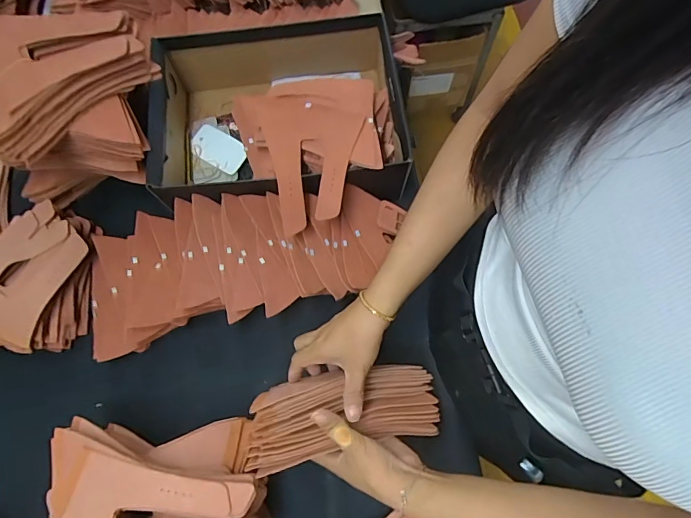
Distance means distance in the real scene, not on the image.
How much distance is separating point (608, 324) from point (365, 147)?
0.399 metres

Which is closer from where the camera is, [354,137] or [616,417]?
[616,417]

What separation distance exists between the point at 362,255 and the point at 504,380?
0.858ft

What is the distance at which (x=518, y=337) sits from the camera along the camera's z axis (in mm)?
355

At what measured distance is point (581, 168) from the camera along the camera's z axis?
215 mm

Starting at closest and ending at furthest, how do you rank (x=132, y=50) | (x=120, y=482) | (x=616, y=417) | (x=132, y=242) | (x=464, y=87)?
(x=616, y=417) < (x=120, y=482) < (x=132, y=50) < (x=132, y=242) < (x=464, y=87)

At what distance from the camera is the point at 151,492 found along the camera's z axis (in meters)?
0.416

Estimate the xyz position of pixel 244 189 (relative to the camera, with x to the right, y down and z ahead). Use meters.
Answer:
(-0.133, -0.090, 0.571)

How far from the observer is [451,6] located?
3.724 ft

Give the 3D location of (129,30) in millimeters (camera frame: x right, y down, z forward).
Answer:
(-263, -279, 532)

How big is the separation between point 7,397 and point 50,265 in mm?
197

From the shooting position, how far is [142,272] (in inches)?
22.80

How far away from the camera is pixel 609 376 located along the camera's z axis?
20.9 centimetres

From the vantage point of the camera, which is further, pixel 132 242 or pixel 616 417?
pixel 132 242

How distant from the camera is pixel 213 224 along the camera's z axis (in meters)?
0.579

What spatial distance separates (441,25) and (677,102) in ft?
3.698

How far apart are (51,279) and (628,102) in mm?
623

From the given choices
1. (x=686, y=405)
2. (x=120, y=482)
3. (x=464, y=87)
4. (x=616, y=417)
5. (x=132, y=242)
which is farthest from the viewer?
(x=464, y=87)

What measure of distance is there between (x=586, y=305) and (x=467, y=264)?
0.643ft

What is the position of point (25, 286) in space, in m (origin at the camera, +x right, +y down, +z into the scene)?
(-0.404, 0.035, 0.549)

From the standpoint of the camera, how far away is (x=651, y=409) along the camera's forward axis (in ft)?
0.635

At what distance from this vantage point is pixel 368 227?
59.8 cm

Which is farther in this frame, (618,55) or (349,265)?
(349,265)
